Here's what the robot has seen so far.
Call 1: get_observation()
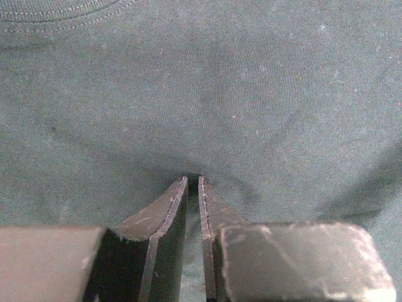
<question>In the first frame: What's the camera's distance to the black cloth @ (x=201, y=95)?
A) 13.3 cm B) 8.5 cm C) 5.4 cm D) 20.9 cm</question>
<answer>A</answer>
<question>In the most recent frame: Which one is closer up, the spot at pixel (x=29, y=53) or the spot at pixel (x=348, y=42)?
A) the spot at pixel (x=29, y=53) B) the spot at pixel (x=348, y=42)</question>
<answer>A</answer>
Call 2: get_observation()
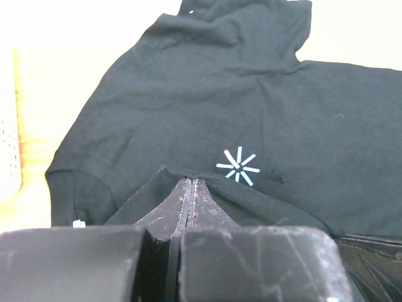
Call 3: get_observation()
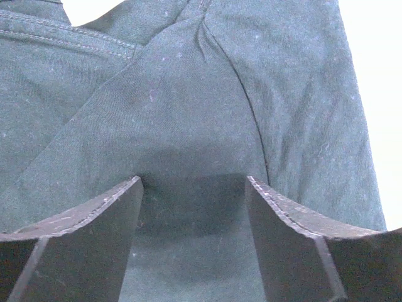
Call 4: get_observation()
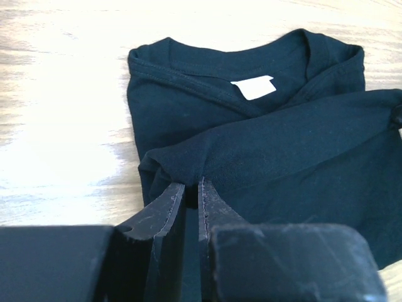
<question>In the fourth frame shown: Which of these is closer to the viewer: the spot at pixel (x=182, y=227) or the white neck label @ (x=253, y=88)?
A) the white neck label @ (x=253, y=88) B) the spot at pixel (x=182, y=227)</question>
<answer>B</answer>
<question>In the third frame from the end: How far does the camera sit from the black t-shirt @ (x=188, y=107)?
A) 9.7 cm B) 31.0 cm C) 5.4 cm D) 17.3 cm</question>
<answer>B</answer>
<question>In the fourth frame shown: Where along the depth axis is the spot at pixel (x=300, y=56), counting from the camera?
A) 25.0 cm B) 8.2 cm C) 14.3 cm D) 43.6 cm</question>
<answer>A</answer>
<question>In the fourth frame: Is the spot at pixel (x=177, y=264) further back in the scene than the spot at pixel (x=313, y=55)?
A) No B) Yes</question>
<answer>A</answer>
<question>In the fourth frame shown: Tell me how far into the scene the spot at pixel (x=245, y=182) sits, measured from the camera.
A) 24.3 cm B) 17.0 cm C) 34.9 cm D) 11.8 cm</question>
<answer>B</answer>
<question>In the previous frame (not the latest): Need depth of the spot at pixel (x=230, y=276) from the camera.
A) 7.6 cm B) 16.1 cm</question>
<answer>B</answer>
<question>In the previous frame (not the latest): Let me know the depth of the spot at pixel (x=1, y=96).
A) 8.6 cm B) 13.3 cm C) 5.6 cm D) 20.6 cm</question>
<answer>B</answer>
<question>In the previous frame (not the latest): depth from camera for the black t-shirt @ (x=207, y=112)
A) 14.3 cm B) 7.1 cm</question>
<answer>A</answer>
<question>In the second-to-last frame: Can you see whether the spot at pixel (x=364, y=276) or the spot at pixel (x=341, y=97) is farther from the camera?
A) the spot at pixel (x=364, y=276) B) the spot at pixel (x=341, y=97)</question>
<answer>B</answer>
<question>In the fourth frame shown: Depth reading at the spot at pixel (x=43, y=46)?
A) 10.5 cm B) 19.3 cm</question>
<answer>B</answer>
